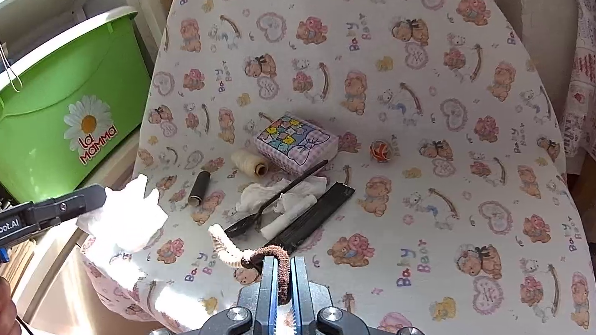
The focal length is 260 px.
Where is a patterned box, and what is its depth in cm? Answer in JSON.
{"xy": [296, 144], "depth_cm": 25.1}
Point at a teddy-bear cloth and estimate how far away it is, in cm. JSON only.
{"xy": [408, 105], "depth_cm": 24.1}
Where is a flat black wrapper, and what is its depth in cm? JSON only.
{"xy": [317, 213], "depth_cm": 21.5}
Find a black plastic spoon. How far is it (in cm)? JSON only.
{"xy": [242, 224], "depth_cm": 22.3}
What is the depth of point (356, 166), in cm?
25.0
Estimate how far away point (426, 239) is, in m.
0.17
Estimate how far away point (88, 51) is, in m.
0.32
